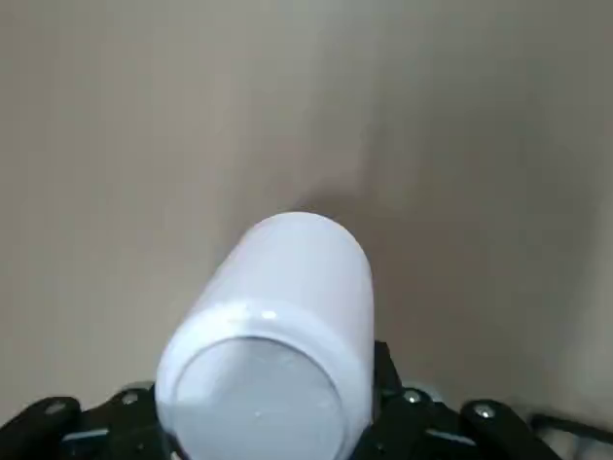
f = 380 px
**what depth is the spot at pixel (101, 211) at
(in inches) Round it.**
10 in.

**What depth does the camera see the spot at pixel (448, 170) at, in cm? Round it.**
23 cm.

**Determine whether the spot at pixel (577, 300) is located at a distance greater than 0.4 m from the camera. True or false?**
False.

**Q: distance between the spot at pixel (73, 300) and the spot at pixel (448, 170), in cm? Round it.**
26 cm.

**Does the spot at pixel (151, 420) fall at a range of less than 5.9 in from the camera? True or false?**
True.

